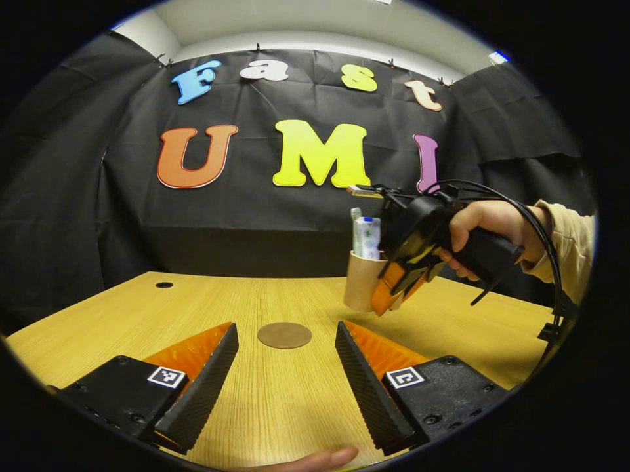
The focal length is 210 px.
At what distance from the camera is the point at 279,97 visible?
2.082 ft

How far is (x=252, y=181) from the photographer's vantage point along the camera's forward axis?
621 millimetres

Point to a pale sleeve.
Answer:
(569, 246)

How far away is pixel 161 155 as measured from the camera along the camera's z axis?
20.75 inches

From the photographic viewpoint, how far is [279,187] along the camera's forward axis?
64.1 cm

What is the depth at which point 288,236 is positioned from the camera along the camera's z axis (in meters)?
0.648

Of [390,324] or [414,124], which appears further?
[414,124]

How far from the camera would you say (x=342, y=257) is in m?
0.706

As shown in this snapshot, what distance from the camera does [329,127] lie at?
2.194 feet

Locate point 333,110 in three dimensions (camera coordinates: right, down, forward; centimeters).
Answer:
(8.7, -55.0, 67.7)

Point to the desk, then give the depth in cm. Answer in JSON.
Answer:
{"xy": [149, 314], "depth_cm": 27.3}

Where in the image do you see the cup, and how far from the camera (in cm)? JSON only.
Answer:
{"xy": [362, 280], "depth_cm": 30.2}

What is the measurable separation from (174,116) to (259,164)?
44.0 centimetres

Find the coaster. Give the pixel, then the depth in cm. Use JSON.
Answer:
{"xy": [284, 335], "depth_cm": 29.8}

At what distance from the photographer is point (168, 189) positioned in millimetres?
540

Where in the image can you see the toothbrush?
[355, 215]

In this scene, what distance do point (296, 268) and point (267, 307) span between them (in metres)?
0.270

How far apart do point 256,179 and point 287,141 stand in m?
0.184

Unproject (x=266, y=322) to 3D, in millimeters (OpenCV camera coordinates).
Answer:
(-83, 176, 340)

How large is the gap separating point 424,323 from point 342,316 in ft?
0.555

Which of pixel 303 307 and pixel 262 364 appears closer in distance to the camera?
pixel 262 364

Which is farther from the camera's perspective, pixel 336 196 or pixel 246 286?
pixel 336 196
